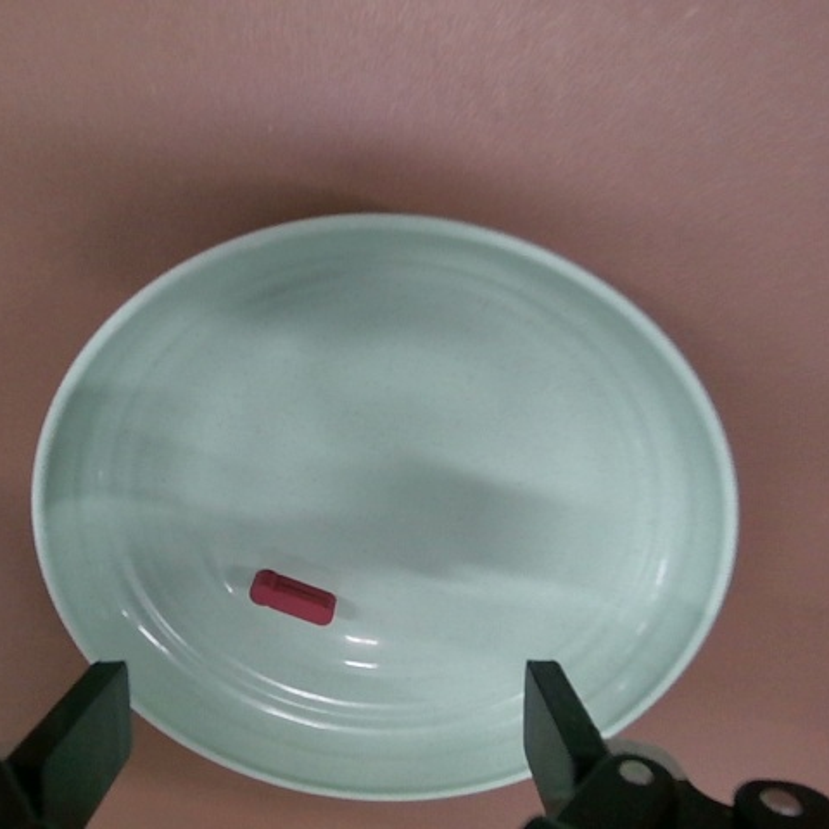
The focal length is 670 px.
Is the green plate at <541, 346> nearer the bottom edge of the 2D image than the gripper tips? no
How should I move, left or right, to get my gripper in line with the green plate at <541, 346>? right
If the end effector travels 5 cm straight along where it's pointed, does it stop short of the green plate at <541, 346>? no
